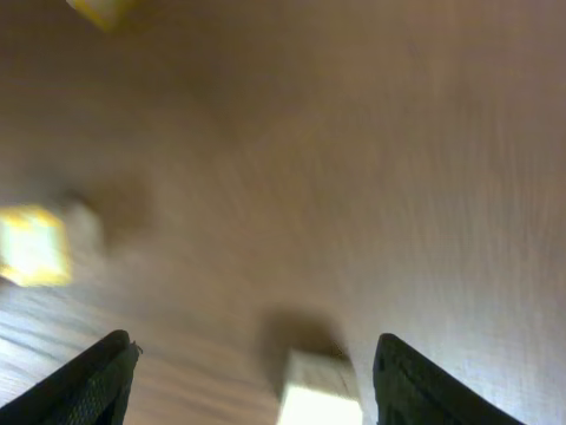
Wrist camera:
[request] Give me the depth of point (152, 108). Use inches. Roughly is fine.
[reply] The camera's distance to point (152, 108) comes out to 7 in.
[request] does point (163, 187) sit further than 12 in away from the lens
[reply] Nope
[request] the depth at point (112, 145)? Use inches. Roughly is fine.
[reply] The camera is separated from point (112, 145) by 7 in.
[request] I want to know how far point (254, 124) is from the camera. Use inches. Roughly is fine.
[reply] Measured from the camera, point (254, 124) is 7 in away.
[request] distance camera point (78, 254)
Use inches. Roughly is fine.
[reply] From where the picture was taken, point (78, 254) is about 7 in away.
